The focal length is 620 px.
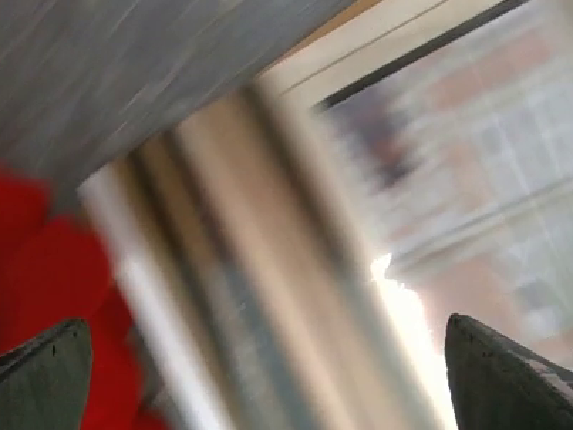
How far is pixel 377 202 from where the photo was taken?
27.9 cm

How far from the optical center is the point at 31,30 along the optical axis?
12.66 inches

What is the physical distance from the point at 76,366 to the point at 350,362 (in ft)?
0.594

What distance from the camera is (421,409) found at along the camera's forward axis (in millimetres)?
285

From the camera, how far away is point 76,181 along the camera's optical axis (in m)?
0.323

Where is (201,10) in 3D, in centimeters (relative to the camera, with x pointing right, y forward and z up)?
(-4.1, 29.6, 9.6)

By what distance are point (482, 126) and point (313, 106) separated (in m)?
0.074

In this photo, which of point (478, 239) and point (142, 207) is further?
point (142, 207)

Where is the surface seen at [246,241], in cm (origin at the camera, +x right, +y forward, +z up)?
(-2.0, 29.8, -1.3)

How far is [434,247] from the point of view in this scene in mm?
275

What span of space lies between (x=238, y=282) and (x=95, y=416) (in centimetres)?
9.2

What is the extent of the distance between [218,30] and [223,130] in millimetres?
47

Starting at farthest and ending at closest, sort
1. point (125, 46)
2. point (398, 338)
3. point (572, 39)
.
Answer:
point (125, 46), point (398, 338), point (572, 39)

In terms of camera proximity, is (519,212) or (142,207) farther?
(142,207)

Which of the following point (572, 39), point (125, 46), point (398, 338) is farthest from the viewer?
point (125, 46)

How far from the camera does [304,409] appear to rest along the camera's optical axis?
0.302 metres

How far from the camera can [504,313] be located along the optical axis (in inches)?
10.61

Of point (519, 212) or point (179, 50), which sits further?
point (179, 50)

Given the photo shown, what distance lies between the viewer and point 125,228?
0.314m

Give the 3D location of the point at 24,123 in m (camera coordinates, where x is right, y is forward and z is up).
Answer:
(-0.140, 0.329, 0.049)

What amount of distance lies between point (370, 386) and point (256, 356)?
0.191 feet

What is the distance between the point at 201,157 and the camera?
0.300 m

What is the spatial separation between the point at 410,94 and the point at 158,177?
0.127m
